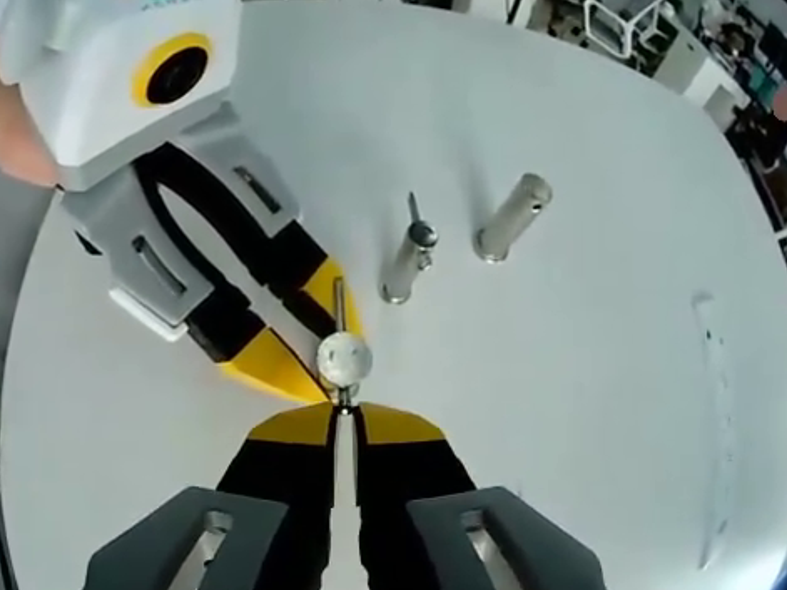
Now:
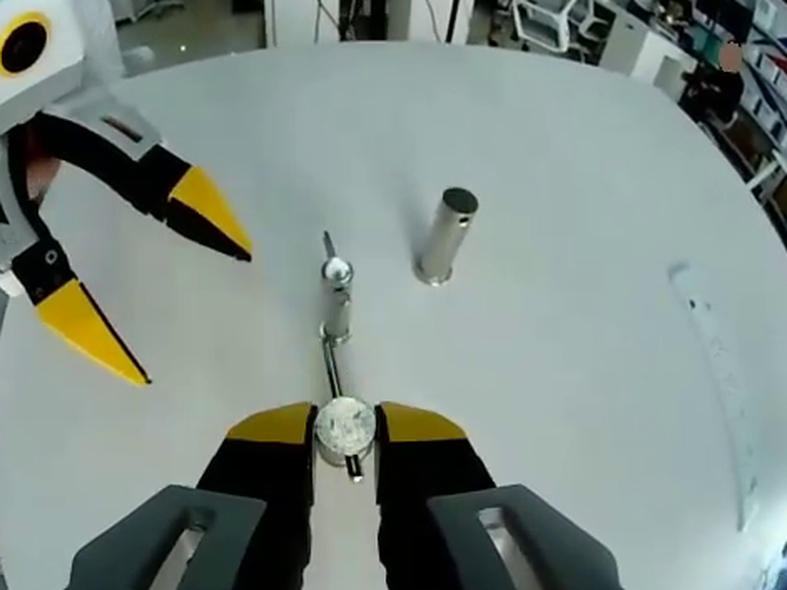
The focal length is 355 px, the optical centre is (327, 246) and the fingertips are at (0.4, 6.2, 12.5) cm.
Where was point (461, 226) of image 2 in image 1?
[532, 212]
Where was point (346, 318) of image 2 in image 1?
[410, 280]
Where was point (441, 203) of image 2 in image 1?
[518, 185]
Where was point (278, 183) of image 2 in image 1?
[345, 133]
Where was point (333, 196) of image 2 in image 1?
[398, 155]
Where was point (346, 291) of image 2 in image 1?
[429, 256]
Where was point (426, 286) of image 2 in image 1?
[482, 262]
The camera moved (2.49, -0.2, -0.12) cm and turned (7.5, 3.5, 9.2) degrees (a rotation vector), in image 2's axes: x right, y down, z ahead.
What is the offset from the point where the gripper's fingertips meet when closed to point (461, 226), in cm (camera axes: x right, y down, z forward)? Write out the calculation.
Same point in image 1: (532, 212)
Lens distortion: too large to triangulate
Estimated depth ≈ 16.8 cm
Right of the camera ≈ 6.7 cm
Down from the camera ≈ -1.0 cm
Offset = (right, down, depth) − fingertips = (6.7, -1.0, 16.8) − (0.4, 6.2, 12.5) = (6.3, -7.2, 4.3) cm
Between the fingers? no
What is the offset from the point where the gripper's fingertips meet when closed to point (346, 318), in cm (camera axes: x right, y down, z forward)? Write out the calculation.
Same point in image 1: (410, 280)
Lens distortion: small
Corrected for the turn = (410, 280) rotated by (-7.5, -3.5, -9.2) degrees = (397, 315)
Shift in x = 397 − 346 = 51 px
Pixels from centre = 397 − 327 = 70 px
Depth = (focal length × move right − pixels from centre × move ahead) / shift = (355 × 2.49 − 70 × (-0.12)) / 51 = (883.95 − (-8.4)) / 51 = 892.35 / 51 = 17.5 cm
Right of the camera = (x − centre x) × depth / focal length = (346 − 327) × 17.5 / 355 = 0.9 cm
Down from the camera = (y − centre y) × depth / focal length = (318 − 246) × 17.5 / 355 = 3.5 cm
Offset = (right, down, depth) − fingertips = (0.9, 3.5, 17.5) − (0.4, 6.2, 12.5) = (0.5, -2.7, 5.0) cm
Between the fingers? no
